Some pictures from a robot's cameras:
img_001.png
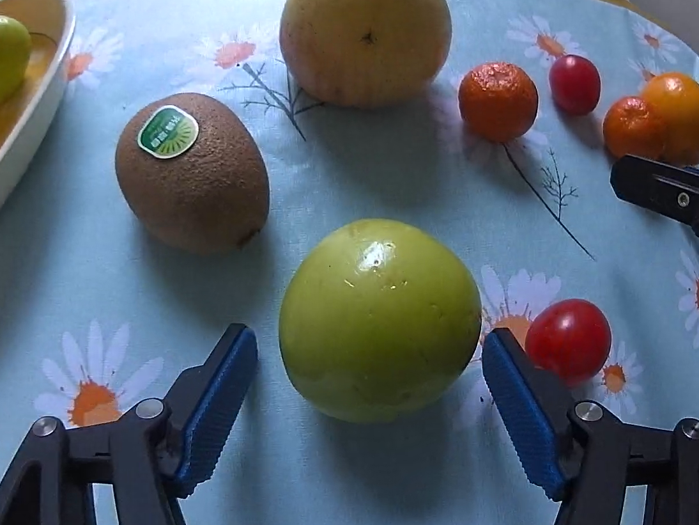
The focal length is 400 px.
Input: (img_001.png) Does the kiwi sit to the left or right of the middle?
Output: left
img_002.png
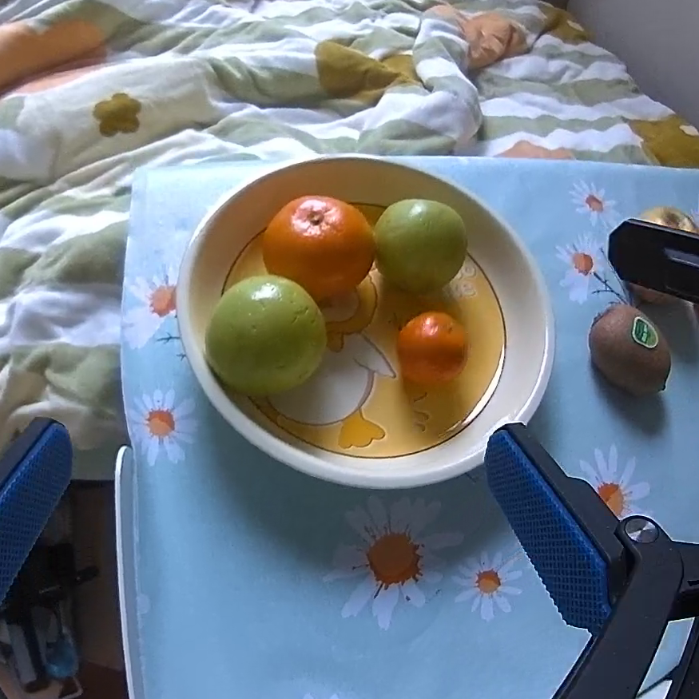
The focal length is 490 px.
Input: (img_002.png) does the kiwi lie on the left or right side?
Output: right
